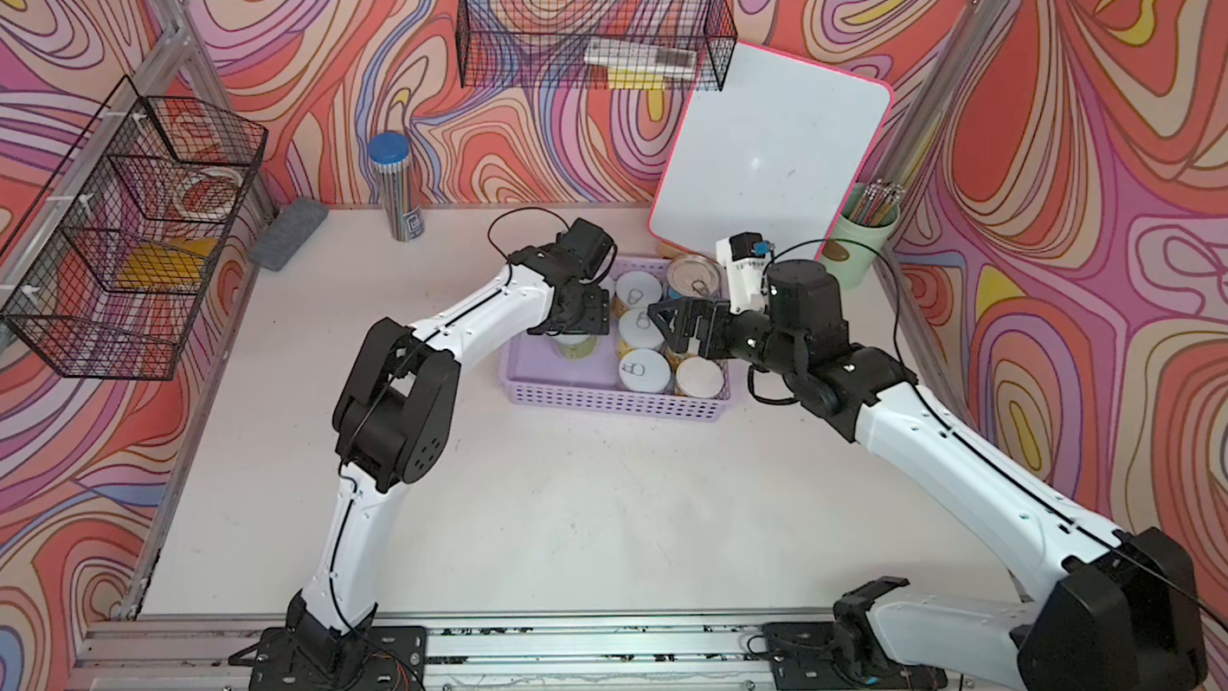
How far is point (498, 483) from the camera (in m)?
0.91
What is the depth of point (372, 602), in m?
0.66
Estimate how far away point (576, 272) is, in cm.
73.0
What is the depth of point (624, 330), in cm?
98.0
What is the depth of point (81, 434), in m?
0.78
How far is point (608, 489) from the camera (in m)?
0.89
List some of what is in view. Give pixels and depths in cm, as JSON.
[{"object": "yellow item in left basket", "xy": [161, 265], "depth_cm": 72.8}]
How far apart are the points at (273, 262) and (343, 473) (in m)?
0.64
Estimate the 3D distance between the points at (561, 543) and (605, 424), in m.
0.18
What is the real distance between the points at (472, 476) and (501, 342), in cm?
33.7
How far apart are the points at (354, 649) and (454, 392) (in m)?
0.31
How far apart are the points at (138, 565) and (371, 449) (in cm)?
55.0
